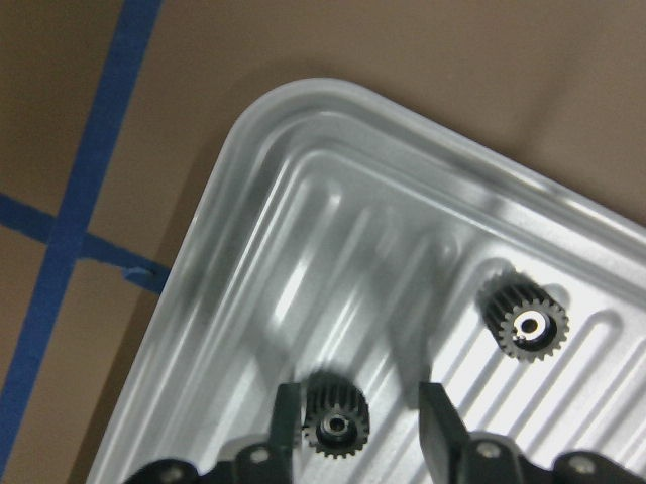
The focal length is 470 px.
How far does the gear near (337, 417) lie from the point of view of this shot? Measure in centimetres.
The depth of the gear near (337, 417) is 15.3 centimetres.
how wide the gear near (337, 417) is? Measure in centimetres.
Measured across, the gear near (337, 417) comes to 2.0 centimetres.
